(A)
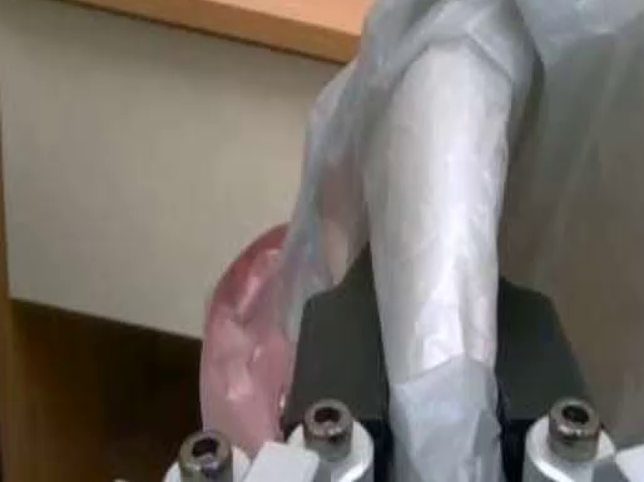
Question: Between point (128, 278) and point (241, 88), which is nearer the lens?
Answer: The nearer one is point (241, 88).

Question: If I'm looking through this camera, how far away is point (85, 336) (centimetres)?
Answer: 54.1 centimetres from the camera.

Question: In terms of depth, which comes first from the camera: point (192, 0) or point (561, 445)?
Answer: Pretty sure it's point (561, 445).

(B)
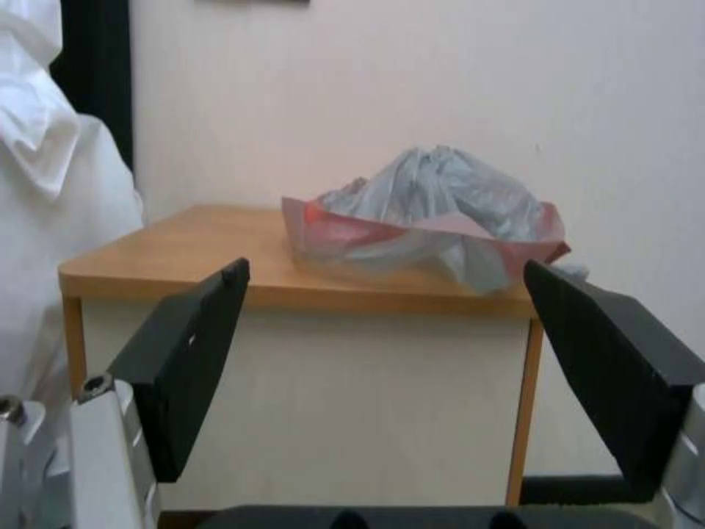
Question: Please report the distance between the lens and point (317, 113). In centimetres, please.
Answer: Approximately 57.9 centimetres.

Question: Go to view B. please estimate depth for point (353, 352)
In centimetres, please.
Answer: 29.2 centimetres from the camera.

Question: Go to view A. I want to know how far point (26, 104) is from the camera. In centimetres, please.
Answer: Roughly 37.5 centimetres.

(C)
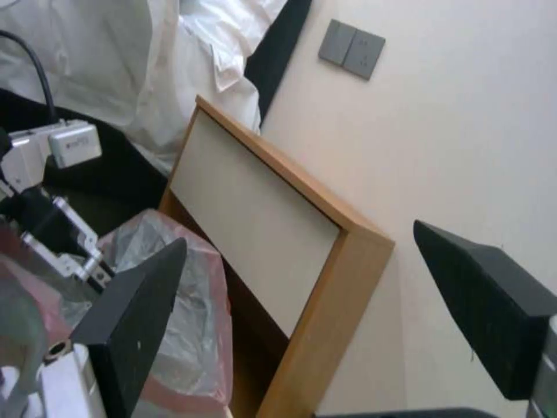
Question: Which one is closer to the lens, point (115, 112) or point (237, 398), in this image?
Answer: That's point (115, 112).

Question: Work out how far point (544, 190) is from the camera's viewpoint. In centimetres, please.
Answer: Its depth is about 51.3 centimetres.

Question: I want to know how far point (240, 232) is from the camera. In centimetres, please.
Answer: It's 50.1 centimetres away.

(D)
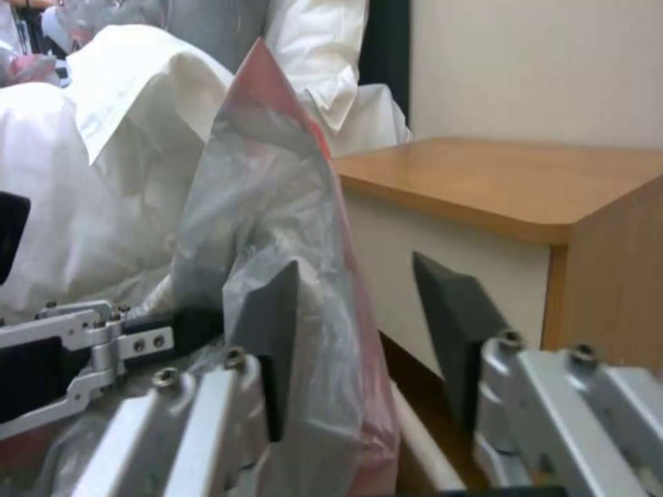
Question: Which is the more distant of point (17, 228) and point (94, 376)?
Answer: Point (17, 228) is farther.

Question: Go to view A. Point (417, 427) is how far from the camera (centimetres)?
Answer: It's 9.7 centimetres away.

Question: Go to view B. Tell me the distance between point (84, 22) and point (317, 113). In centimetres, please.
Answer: The distance is about 31.8 centimetres.

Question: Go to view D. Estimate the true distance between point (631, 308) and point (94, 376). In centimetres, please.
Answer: Best guess: 50.0 centimetres.

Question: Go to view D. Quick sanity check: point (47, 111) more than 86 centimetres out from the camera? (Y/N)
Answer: N

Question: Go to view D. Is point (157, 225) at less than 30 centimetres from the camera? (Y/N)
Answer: N

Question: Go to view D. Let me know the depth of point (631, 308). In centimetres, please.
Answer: It's roughly 36.9 centimetres from the lens.

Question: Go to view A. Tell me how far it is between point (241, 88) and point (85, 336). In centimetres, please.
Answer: Straight line: 27.8 centimetres.

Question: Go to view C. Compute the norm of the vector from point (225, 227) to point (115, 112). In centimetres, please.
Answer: approx 24.4 centimetres

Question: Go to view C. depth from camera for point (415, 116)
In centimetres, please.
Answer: I'd estimate 66.4 centimetres.

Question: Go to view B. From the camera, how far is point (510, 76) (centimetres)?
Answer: Point (510, 76) sits about 56.4 centimetres away.

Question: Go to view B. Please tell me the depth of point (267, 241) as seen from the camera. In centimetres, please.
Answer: Looks like 38.3 centimetres.

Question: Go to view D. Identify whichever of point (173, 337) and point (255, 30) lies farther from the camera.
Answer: Point (255, 30) sits farther back.

